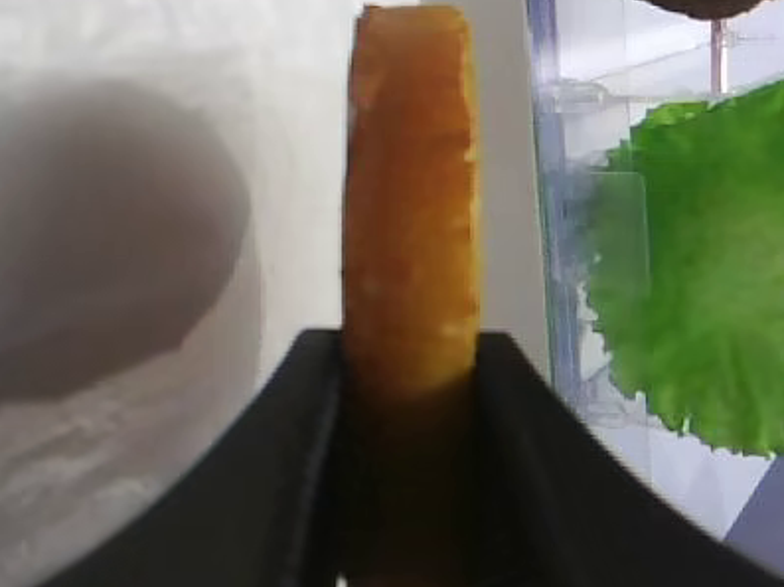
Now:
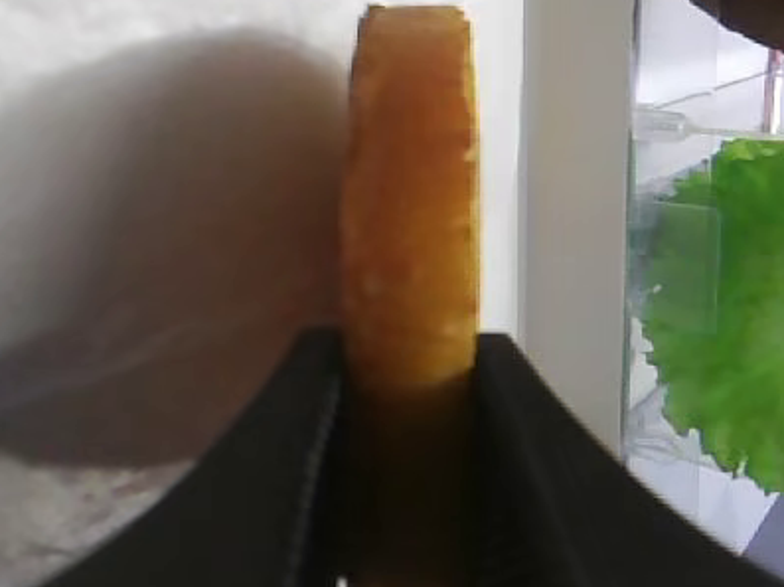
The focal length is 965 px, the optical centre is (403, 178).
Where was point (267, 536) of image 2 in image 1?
on the gripper
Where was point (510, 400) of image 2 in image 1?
on the gripper
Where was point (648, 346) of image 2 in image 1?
[593, 315]
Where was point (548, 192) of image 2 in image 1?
hidden
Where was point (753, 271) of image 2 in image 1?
[685, 233]
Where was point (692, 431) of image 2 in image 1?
[638, 394]
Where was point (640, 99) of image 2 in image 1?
[562, 73]
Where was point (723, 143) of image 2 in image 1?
[648, 110]
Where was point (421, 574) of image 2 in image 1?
moved
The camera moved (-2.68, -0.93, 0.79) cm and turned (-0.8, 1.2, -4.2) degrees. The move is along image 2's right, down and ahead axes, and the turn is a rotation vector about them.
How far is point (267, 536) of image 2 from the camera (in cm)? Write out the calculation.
Match in image 1: it moves with the camera, so can't triangulate
Depth by eye ≈ 7.2 cm
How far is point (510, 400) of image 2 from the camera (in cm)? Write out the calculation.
Match in image 1: it moves with the camera, so can't triangulate
Depth by eye ≈ 9.7 cm
